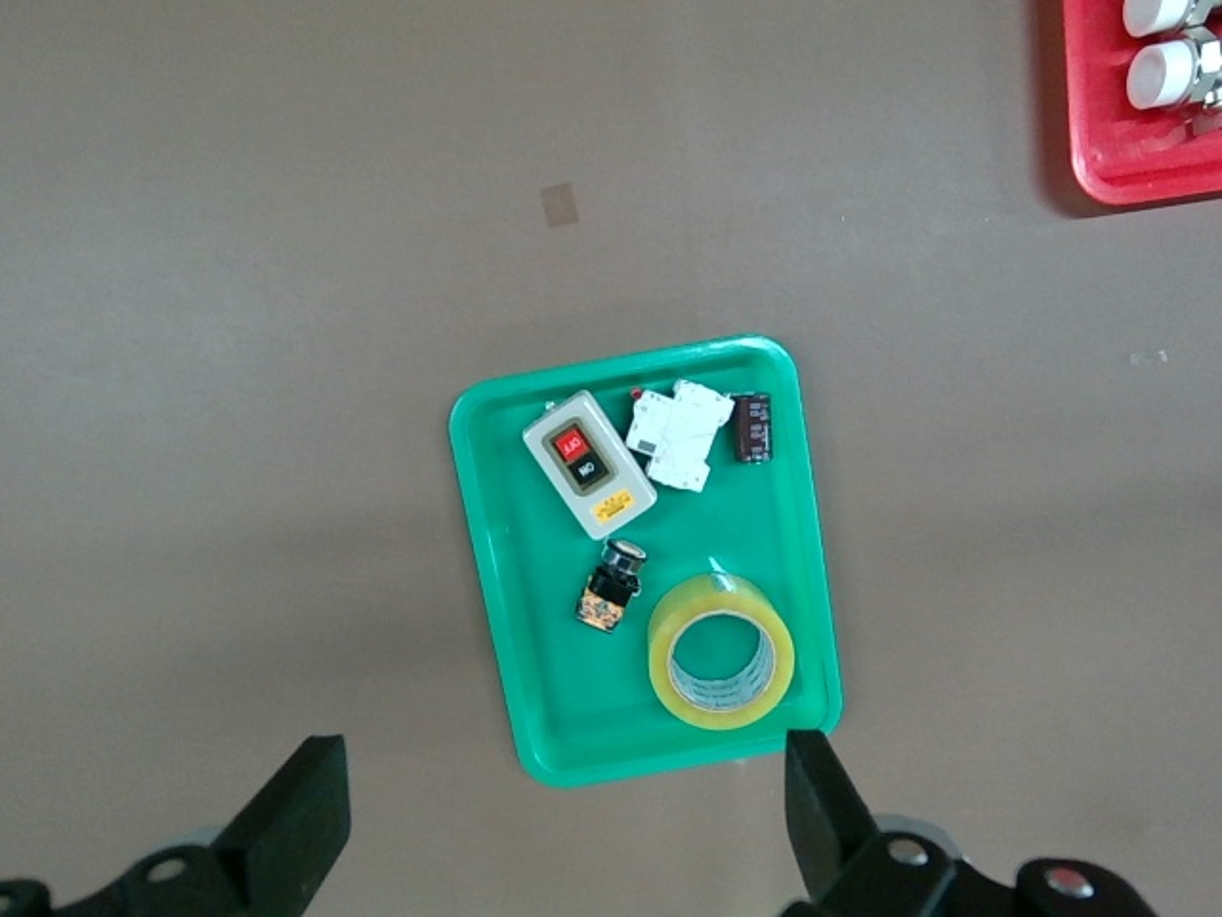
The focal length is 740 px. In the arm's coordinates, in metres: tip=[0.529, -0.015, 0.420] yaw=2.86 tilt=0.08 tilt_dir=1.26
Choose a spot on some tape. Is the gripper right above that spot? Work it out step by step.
Tape: at (728, 702)
Spot straight below the gripper: (604, 466)
Error right in the image ≈ 0.091 m
Error up in the image ≈ -0.190 m
Image right, in the arm's axes = (cos(yaw), sin(yaw)) = (cos(2.86), sin(2.86)) = (-0.961, 0.278)
Image up, in the arm's axes = (-sin(yaw), cos(yaw)) = (-0.278, -0.961)
Move = error right × image right + error up × image up = 0.091 × (-0.961, 0.278) + (-0.190) × (-0.278, -0.961) = (-0.035, 0.208) m
Target = tip + move = (0.529, -0.015) + (-0.035, 0.208) = (0.494, 0.193) m
Distance to move = √((-0.035)² + 0.208²) = 0.211 m
Lined up (within 0.02 m)? 0.211 ≥ 0.02, so no
